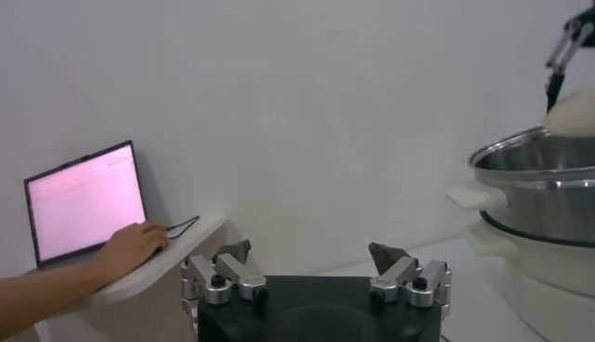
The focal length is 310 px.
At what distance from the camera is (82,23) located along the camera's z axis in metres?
0.748

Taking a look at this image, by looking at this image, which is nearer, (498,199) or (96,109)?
(498,199)

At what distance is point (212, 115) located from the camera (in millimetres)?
735

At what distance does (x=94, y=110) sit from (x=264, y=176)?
1.582ft

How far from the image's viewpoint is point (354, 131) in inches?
26.98

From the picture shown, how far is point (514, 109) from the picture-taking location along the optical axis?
2.047 ft

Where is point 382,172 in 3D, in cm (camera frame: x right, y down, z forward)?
(18.9, 0.0, 69.0)

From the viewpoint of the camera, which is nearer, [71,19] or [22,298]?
[22,298]

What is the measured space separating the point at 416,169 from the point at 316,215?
0.251 m

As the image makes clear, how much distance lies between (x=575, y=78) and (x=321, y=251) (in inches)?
24.93

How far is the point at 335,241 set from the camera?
733 millimetres

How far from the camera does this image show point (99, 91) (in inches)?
30.50

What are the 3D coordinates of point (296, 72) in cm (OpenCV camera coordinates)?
(-0.6, -22.4, 68.4)

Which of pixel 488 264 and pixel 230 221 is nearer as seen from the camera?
pixel 488 264

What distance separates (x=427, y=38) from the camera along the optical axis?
62.8 centimetres

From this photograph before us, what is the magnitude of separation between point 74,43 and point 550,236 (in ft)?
3.320

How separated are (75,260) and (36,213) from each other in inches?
8.17

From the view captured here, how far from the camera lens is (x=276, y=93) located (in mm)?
699

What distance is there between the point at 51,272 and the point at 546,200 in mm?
589

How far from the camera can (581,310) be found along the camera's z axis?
0.999ft

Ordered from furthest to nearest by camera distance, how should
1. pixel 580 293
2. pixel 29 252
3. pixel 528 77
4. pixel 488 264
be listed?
pixel 29 252 → pixel 528 77 → pixel 488 264 → pixel 580 293

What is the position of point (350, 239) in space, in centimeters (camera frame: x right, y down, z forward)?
(12.3, 15.9, 72.5)

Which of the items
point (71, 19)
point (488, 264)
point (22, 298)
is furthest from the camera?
point (71, 19)
